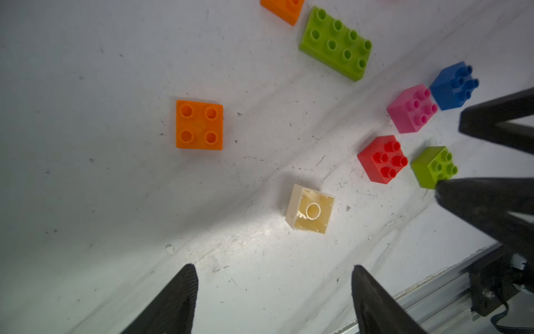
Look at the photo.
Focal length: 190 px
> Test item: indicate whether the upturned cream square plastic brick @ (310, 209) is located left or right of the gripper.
Going by the photo, right.
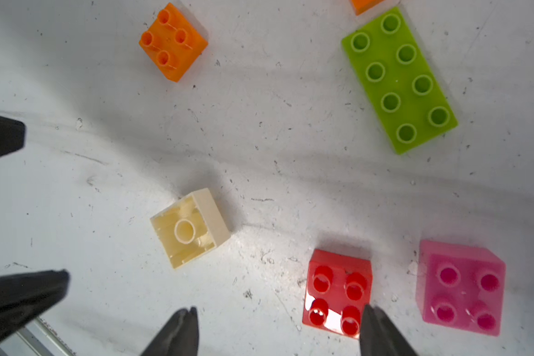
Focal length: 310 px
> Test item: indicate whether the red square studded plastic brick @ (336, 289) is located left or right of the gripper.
Going by the photo, right.
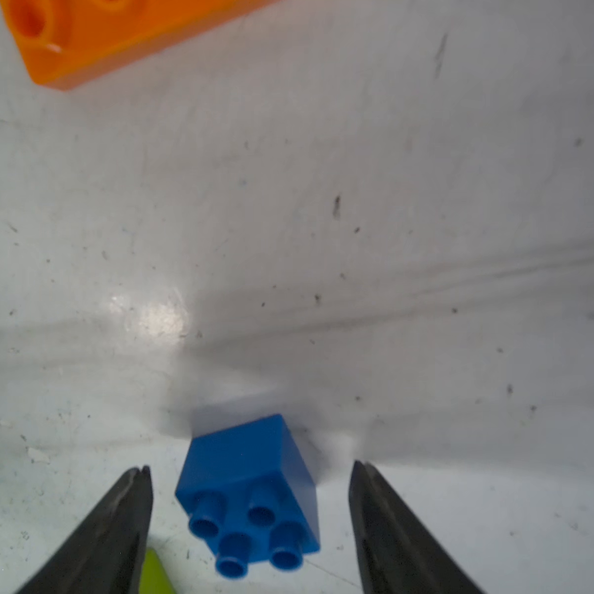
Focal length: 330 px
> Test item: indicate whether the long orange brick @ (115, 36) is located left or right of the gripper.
Going by the photo, left.
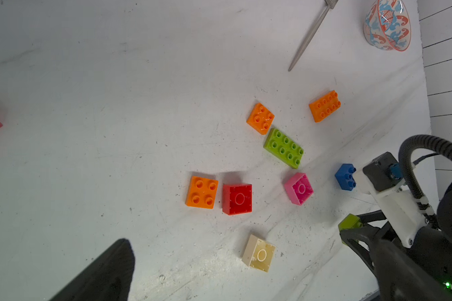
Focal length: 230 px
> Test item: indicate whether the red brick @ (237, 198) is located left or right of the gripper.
Going by the photo, left.
